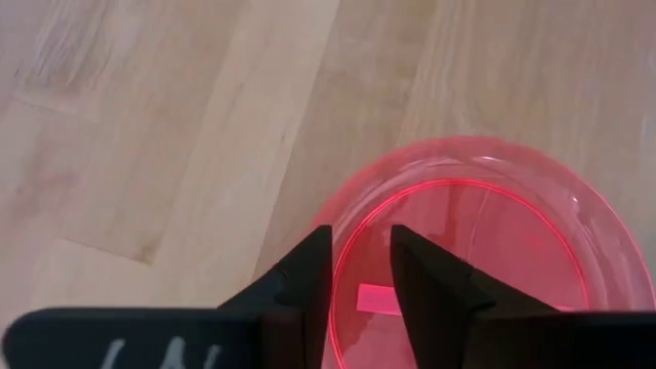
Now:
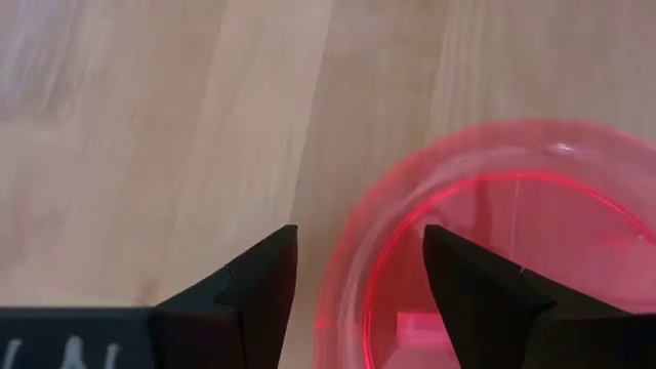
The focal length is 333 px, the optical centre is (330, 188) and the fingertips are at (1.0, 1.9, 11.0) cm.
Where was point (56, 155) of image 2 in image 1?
[77, 125]
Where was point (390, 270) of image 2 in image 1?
[356, 250]
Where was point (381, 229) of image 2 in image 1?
[353, 215]
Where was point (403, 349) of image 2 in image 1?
[361, 317]
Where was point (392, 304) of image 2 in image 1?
[356, 277]
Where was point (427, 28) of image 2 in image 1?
[407, 52]
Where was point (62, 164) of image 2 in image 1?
[81, 134]
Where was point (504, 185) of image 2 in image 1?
[456, 188]
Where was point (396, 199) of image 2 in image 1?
[366, 192]
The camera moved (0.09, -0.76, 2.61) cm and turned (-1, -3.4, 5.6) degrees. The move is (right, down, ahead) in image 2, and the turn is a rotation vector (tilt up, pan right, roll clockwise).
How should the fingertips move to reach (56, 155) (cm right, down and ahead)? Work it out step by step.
In image 1: (77, 125)
Lens distortion: small
With the camera's turn undone = (77, 125) rotated by (1, 3.4, -5.6) degrees = (101, 145)
Parallax in x = 101 - 56 = 45 px
Pixels from centre = 101 - 330 = -229 px
Depth = (focal length × move right - pixels from centre × move ahead) / parallax = (333 × 0.09 - (-229) × 2.61) / 45 = (29.97 - (-597.69)) / 45 = 627.66 / 45 = 13.9 cm
Right of the camera ≈ -11.6 cm
Down from the camera ≈ -1.4 cm
From the fingertips = (right, down, depth) - fingertips = (-11.6, -1.4, 13.9) - (1.0, 1.9, 11.0) = (-12.6, -3.3, 2.9) cm
Between the fingers? no
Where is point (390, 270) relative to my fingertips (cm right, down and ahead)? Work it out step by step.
In image 1: (356, 250)
Lens distortion: small
With the camera's turn undone = (356, 250) rotated by (1, 3.4, -5.6) degrees = (382, 241)
Parallax in y = 241 - 270 = -29 px
Pixels from centre = 241 - 188 = 53 px
Depth = (focal length × move down - pixels from centre × move ahead) / parallax = (333 × (-0.76) - 53 × 2.61) / (-29) = (-253.08 - 138.33) / (-29) = -391.41 / (-29) = 13.5 cm
Right of the camera = (x - centre x) × depth / focal length = (390 - 330) × 13.5 / 333 = 2.4 cm
Down from the camera = (y - centre y) × depth / focal length = (270 - 188) × 13.5 / 333 = 3.3 cm
From the fingertips = (right, down, depth) - fingertips = (2.4, 3.3, 13.5) - (1.0, 1.9, 11.0) = (1.4, 1.4, 2.5) cm
Between the fingers? no
